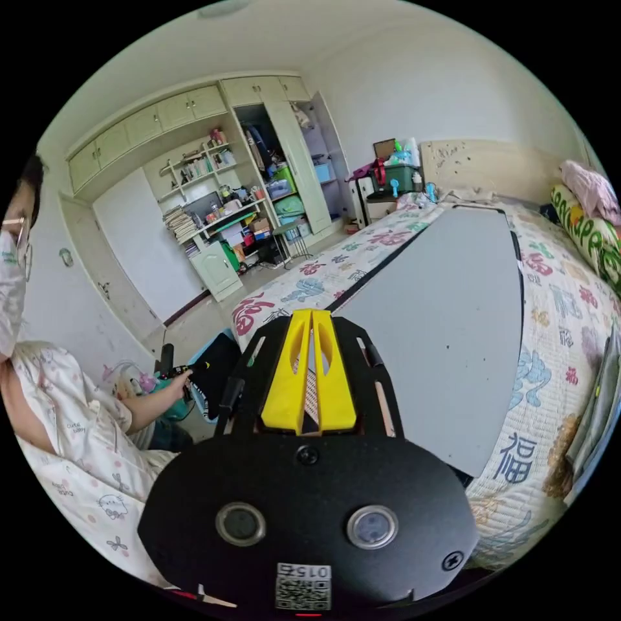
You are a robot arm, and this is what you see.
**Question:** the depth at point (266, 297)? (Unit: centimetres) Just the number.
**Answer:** 95.4

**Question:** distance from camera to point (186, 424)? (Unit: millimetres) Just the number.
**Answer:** 1335

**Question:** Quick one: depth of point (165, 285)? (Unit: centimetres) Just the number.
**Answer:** 289.5

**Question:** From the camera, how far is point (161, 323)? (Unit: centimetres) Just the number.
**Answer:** 314.4

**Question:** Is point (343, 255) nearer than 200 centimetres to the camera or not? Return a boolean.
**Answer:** True

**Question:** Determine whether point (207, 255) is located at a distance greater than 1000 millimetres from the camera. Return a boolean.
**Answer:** True

